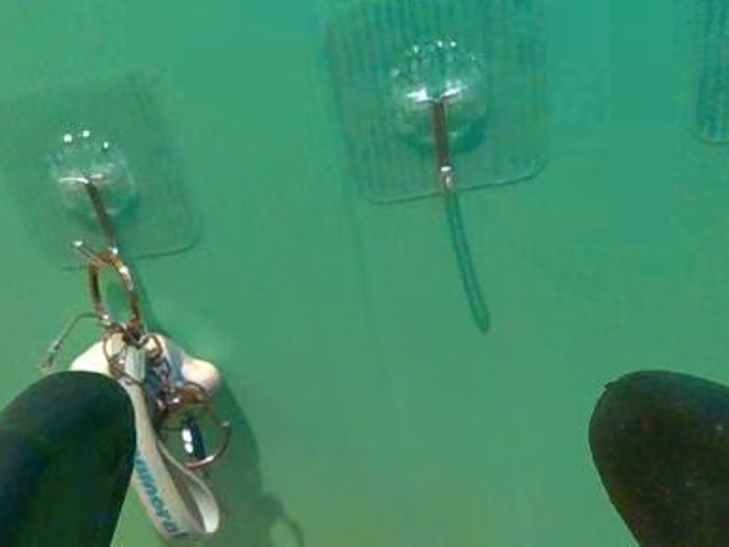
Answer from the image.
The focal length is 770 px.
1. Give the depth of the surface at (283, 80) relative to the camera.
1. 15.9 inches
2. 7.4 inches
2. 7.4 inches
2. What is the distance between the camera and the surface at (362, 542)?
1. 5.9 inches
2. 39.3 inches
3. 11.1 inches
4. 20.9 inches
3. 11.1 inches
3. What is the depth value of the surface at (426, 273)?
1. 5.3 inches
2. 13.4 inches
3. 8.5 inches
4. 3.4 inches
3. 8.5 inches
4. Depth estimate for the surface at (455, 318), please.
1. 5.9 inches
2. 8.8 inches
2. 8.8 inches
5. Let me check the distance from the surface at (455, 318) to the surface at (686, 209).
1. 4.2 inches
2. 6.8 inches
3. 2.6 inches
3. 2.6 inches
